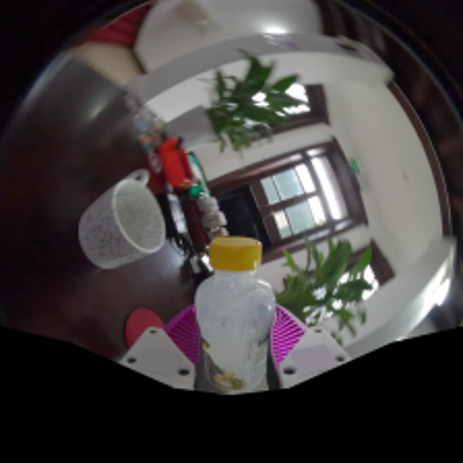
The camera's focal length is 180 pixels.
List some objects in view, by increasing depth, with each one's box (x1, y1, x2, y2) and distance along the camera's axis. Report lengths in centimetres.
red object: [126, 308, 165, 349]; 19.8 cm
white speckled mug: [79, 169, 165, 269]; 23.4 cm
red object: [145, 155, 165, 194]; 39.5 cm
red object: [157, 138, 194, 190]; 43.9 cm
green potted plant: [167, 50, 306, 153]; 48.2 cm
green potted plant: [277, 238, 372, 343]; 57.1 cm
window: [254, 83, 329, 134]; 284.8 cm
window: [211, 141, 368, 263]; 341.6 cm

